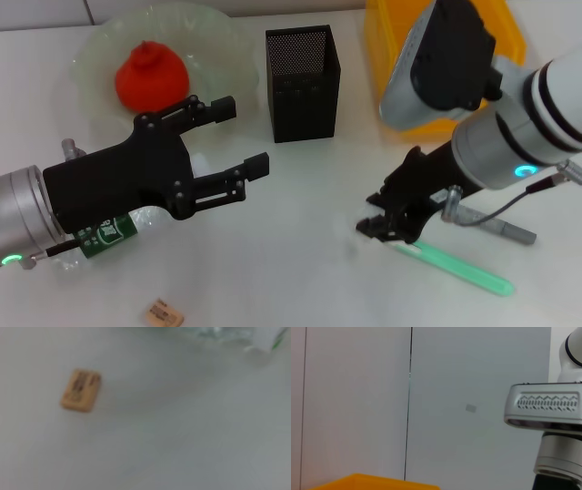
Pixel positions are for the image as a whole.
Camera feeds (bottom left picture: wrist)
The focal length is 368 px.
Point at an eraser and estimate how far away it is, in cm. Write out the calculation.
Pixel: (80, 389)
Edges: (74, 410), (89, 369)
Apparent span = sqrt((89 - 74)^2 + (410 - 369)^2) = 44 px
True span ≈ 3.5 cm
Depth = focal length * true span / apparent span = 368 * 3.5 / 44 = 29.3 cm
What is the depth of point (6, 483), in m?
0.269
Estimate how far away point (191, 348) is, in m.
0.321
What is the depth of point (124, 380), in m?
0.307
